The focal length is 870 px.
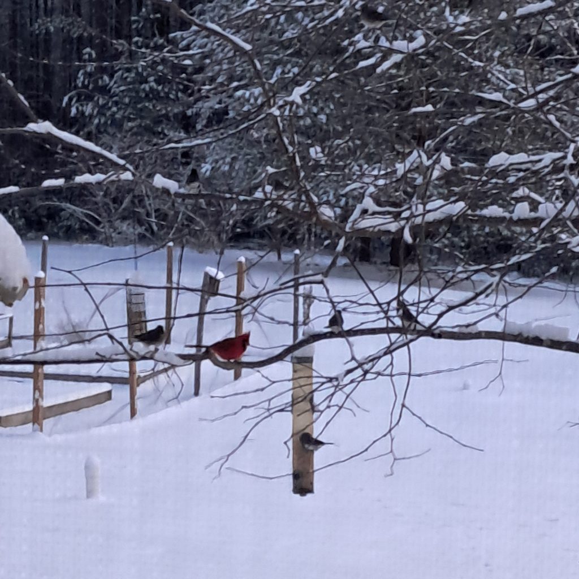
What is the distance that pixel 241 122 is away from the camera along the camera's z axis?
107 inches

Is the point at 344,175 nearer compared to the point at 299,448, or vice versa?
the point at 344,175

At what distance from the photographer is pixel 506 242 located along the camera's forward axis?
3.50 metres

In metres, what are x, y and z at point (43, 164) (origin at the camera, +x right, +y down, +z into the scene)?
(-4.15, -2.11, 14.63)

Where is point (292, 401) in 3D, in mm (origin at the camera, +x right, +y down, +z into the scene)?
(9, 329, 2545)

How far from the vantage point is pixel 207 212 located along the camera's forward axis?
11.1 ft

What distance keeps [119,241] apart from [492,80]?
12.2 metres

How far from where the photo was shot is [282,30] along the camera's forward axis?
806 cm

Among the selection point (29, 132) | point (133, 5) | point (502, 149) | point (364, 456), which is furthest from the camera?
point (133, 5)

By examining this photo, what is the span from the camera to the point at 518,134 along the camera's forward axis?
12.8 ft

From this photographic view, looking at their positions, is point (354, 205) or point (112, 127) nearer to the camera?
point (354, 205)

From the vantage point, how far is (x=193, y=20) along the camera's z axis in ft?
7.56

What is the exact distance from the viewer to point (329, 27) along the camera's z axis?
369 centimetres

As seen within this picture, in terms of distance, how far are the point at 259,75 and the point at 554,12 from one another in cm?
138

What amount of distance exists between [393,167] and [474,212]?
1175mm

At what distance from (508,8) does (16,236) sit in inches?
114

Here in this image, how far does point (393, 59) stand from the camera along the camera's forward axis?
304 centimetres

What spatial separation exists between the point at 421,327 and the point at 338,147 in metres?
1.06

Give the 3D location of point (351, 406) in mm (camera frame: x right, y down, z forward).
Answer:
(497, 942, 6961)

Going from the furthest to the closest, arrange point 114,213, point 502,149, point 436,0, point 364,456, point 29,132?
point 114,213, point 364,456, point 436,0, point 502,149, point 29,132

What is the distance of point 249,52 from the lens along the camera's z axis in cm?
224

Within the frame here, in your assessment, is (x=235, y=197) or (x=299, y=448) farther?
(x=299, y=448)

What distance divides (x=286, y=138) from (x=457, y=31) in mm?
739
